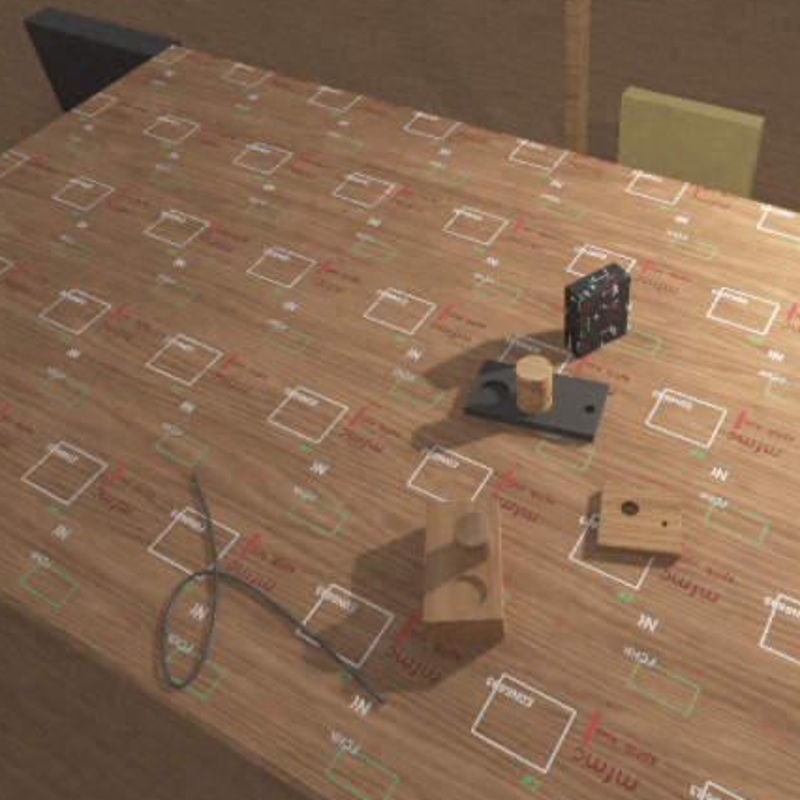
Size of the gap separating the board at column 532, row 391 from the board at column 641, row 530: 5.3 centimetres
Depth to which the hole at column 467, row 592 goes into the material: 0.3 centimetres
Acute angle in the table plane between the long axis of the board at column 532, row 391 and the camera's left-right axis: 22 deg
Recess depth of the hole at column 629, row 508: 0.7 centimetres
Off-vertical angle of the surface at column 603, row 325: 0 deg
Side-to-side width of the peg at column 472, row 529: 3.1 centimetres
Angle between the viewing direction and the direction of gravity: 42 deg
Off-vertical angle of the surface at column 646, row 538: 90 deg
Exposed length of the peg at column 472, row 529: 2.8 centimetres
